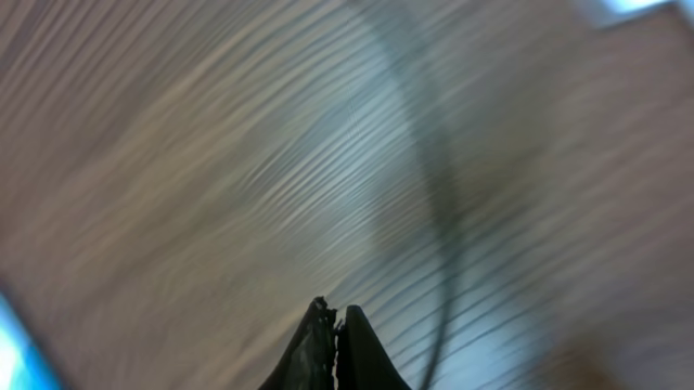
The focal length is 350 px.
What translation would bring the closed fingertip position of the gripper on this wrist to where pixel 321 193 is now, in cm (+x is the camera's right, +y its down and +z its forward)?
(-1.4, -3.5, 12.2)

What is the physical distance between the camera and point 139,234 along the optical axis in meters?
0.24

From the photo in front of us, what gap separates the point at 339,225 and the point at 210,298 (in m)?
0.11

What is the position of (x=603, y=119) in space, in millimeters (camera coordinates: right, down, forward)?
(138, -39, 185)

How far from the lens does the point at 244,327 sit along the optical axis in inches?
9.43

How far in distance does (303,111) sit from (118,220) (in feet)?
0.50

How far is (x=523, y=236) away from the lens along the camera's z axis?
0.657ft

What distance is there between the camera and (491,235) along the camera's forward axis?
20.3cm

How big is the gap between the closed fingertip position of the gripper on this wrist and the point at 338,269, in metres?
0.13

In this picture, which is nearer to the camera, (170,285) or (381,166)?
(381,166)

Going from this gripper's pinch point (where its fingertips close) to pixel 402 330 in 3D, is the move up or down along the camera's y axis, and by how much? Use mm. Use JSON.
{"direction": "down", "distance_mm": 51}

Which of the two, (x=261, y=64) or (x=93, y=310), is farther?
(x=93, y=310)

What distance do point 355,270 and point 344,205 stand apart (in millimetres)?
42

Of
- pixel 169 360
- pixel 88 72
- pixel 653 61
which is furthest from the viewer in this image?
pixel 169 360

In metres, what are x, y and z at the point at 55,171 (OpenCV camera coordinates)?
(-0.206, -0.016, 0.249)

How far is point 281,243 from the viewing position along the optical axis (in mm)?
226

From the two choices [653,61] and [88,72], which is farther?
[88,72]

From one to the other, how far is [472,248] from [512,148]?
6.1 centimetres

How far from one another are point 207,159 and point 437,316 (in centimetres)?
17.5

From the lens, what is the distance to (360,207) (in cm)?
21.4

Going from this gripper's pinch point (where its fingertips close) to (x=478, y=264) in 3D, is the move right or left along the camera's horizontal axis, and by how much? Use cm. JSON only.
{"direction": "right", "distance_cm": 7.9}

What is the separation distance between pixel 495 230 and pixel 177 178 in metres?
0.20

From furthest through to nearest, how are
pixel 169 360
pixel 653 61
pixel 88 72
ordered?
pixel 169 360 > pixel 88 72 > pixel 653 61

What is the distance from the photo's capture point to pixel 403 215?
0.690ft

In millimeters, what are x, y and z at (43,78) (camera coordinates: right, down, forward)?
(-207, -79, 240)

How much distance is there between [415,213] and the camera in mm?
209

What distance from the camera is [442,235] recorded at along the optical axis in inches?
8.18
